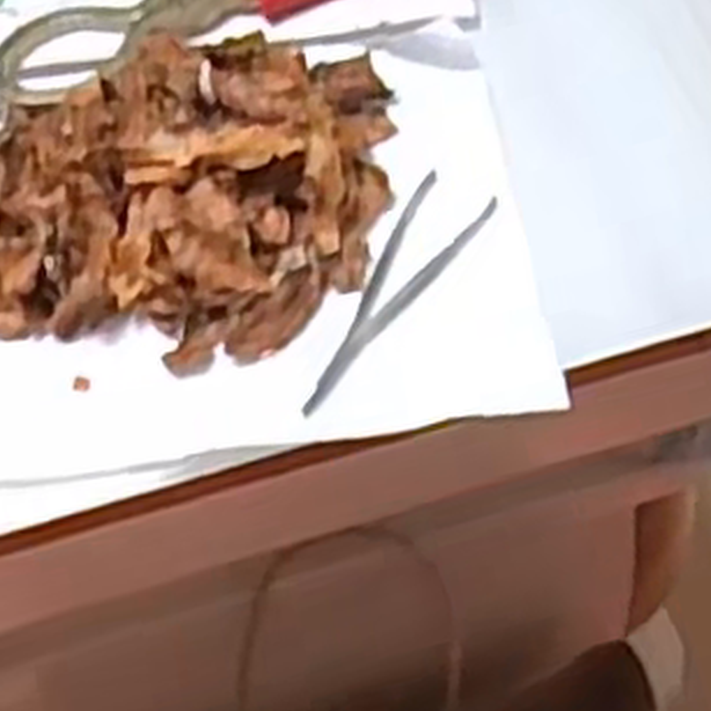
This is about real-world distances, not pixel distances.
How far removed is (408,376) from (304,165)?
2.49 inches

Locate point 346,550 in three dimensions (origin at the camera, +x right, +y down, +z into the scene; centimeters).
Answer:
(-0.3, 6.2, 45.3)

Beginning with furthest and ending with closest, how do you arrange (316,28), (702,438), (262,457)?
(702,438) > (316,28) > (262,457)

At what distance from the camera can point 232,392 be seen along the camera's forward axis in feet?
1.15

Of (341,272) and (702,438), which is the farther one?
(702,438)

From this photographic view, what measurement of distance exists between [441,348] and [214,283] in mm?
59

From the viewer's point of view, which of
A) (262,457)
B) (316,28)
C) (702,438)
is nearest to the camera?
(262,457)

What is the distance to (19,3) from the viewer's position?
16.81 inches

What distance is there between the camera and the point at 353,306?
0.36 metres

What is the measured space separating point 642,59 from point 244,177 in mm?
140

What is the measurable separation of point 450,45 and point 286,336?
0.11 metres

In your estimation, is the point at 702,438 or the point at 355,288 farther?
the point at 702,438

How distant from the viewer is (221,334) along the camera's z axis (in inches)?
13.95

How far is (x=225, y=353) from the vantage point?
0.35 meters

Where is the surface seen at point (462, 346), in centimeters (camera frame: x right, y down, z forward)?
(2.7, -0.2, 35.6)

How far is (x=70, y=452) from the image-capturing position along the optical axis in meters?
0.35

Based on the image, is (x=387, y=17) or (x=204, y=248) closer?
(x=204, y=248)

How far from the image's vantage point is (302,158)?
0.37 metres

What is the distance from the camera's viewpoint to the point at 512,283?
1.200 ft

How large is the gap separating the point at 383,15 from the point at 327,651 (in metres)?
0.20

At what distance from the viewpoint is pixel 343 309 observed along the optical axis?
0.36m

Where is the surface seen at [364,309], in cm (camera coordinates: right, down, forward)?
(0.2, -1.2, 36.1)

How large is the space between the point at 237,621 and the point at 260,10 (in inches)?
7.61
